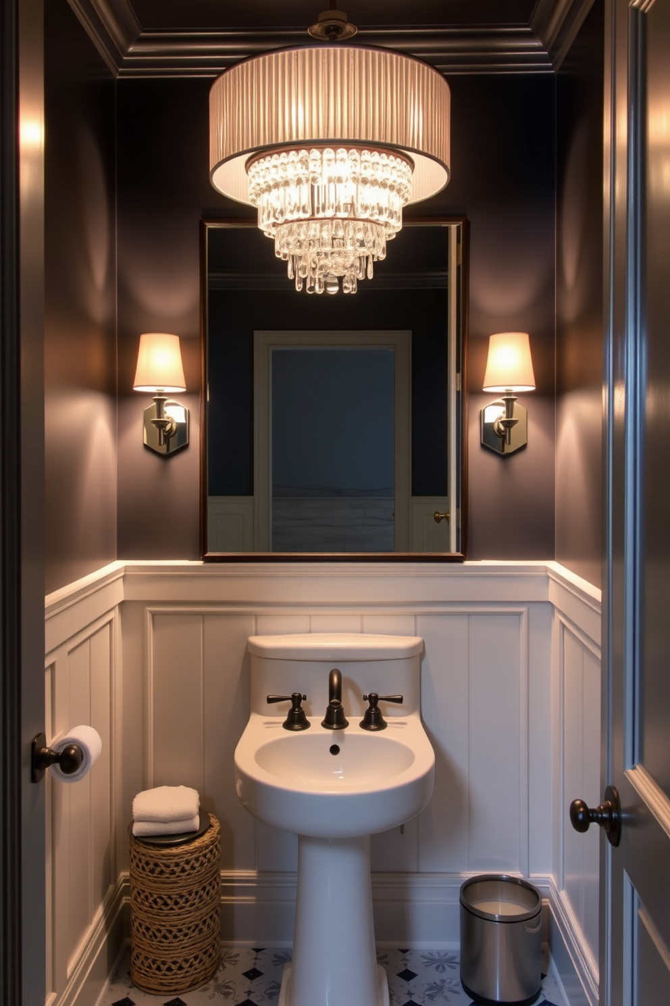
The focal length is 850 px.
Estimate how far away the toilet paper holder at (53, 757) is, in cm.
102.8
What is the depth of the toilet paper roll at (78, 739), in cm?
153.9
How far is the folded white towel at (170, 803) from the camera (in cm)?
219.7
